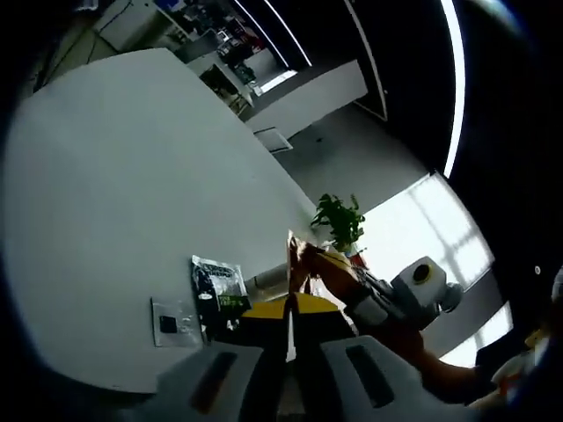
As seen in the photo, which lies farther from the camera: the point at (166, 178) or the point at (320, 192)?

the point at (320, 192)

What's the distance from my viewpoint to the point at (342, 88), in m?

approx. 2.50 metres

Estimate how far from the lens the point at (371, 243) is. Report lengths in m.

approx. 2.41 metres

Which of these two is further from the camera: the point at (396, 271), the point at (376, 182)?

the point at (376, 182)

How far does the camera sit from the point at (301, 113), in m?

approx. 2.76 metres

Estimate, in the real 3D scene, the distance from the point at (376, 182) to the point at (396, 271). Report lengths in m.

approx. 1.39 metres

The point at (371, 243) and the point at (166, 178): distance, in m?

approx. 2.62 metres

